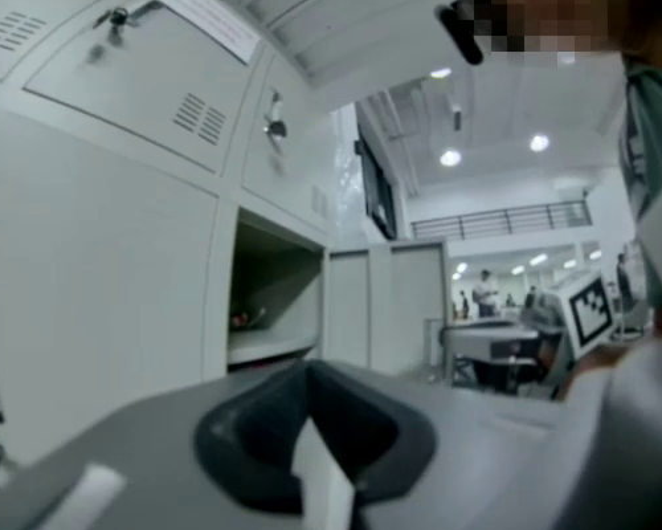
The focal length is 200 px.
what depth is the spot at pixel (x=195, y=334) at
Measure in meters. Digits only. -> 0.179
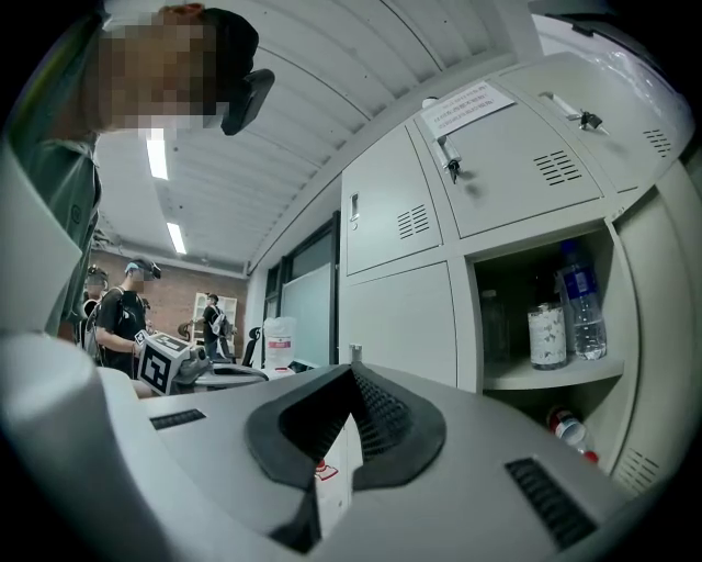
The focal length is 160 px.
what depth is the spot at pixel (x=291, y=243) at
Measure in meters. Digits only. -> 2.619
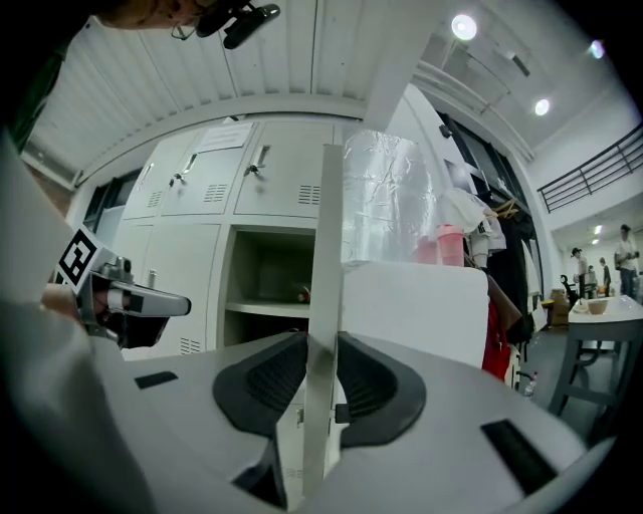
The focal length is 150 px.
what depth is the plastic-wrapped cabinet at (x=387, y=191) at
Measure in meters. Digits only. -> 0.485
